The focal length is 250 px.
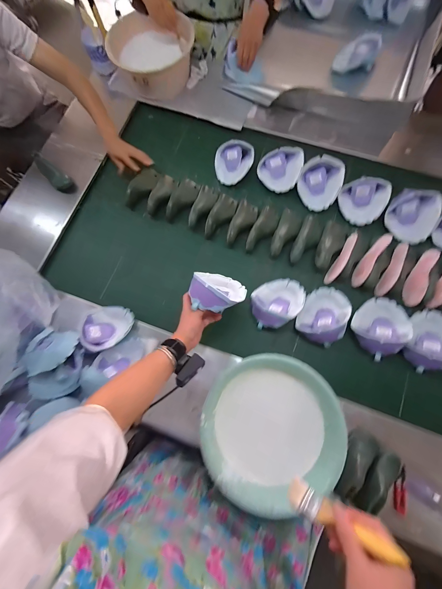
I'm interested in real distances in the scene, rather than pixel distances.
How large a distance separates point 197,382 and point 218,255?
1.252ft

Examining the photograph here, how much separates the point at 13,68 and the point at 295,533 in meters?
1.514

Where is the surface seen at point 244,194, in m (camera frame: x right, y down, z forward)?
(0.081, -0.341, 0.848)

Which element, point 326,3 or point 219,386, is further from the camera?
point 326,3

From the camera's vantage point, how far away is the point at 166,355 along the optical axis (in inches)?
19.23

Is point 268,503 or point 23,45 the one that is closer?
point 268,503

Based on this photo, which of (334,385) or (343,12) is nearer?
(334,385)

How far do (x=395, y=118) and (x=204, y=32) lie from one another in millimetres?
782

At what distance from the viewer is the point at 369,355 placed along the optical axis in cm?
68.1

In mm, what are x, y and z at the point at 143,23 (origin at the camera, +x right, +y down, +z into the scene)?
(-264, -930, 849)

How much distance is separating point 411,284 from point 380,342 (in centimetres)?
21.7

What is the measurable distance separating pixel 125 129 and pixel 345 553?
1242 mm

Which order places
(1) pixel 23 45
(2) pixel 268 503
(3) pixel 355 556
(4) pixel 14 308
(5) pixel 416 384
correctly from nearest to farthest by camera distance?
(3) pixel 355 556 → (2) pixel 268 503 → (4) pixel 14 308 → (5) pixel 416 384 → (1) pixel 23 45

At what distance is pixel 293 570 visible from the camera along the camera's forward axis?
45.7 cm

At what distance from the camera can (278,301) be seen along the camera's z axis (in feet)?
2.353

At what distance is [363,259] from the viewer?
74.9cm

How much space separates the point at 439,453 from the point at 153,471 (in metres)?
0.713

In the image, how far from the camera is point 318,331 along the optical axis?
659 mm

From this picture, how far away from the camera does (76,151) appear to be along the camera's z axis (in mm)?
909

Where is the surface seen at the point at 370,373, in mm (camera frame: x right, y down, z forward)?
(416, 220, 691)

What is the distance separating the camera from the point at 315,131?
0.887 metres

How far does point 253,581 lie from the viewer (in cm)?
43.1

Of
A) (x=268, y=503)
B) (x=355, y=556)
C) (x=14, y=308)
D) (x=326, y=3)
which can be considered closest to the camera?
(x=355, y=556)
